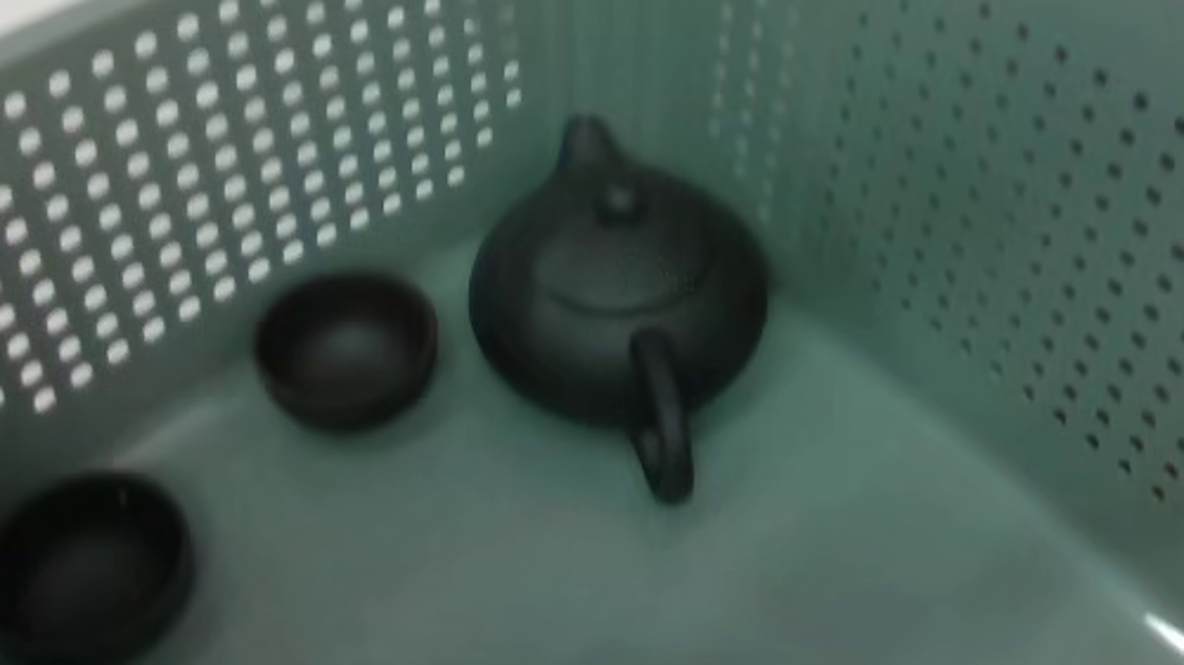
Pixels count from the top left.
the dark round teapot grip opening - 77 mm.
